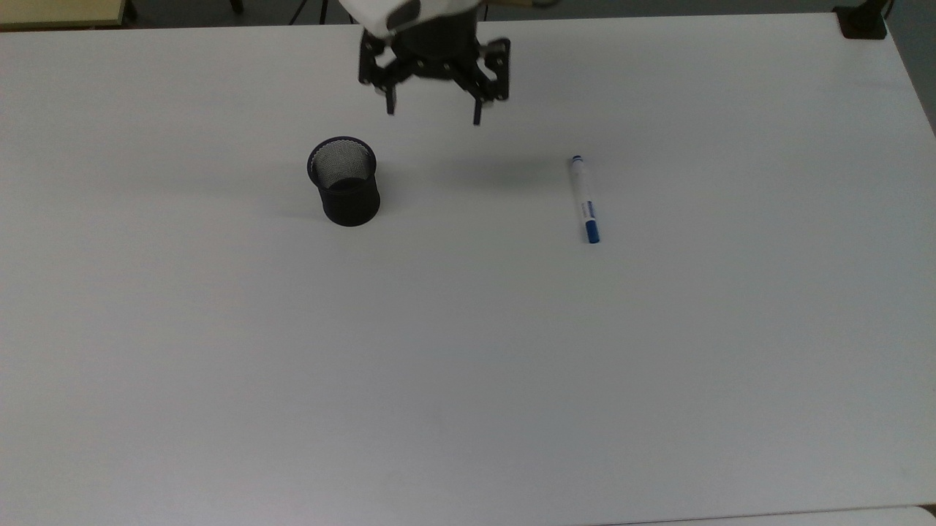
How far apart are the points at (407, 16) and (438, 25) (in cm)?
4.2
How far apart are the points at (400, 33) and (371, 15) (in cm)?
8.3
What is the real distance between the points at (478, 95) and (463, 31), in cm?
9.1
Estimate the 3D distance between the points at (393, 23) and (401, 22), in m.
0.008
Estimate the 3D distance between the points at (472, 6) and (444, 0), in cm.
4.1
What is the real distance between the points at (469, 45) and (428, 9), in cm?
8.7
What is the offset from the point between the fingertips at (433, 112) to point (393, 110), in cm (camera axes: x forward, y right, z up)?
-1.2, -4.3, 0.0
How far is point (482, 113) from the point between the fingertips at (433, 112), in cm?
5.5
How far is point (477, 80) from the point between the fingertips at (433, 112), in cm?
6.5
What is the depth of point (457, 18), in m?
0.549
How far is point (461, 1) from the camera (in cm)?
52.6
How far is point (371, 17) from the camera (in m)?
0.494
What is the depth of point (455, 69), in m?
0.615
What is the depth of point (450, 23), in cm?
54.9
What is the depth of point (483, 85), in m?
0.656
